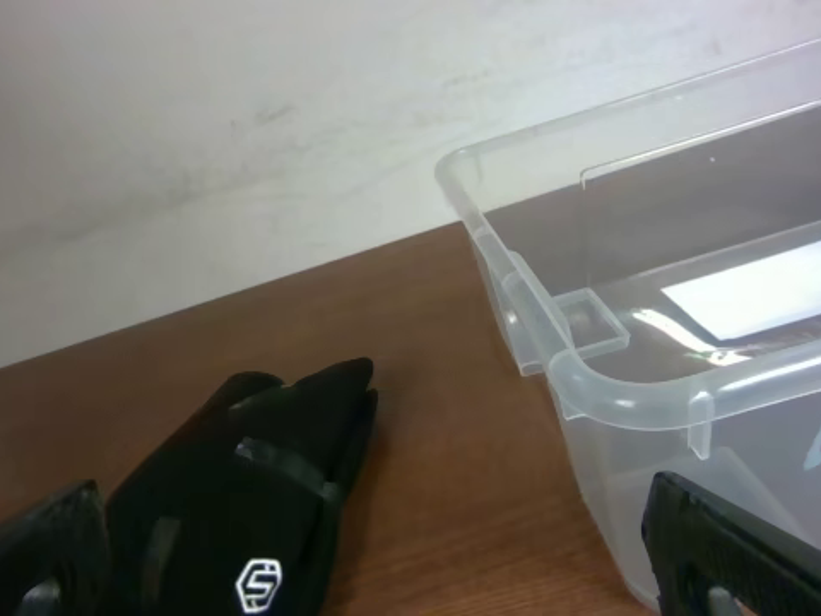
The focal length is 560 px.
The TCP reaches the white logo at (262,574) after a tool-frame translation of 5.2 cm left, 14.4 cm down and 10.0 cm forward.
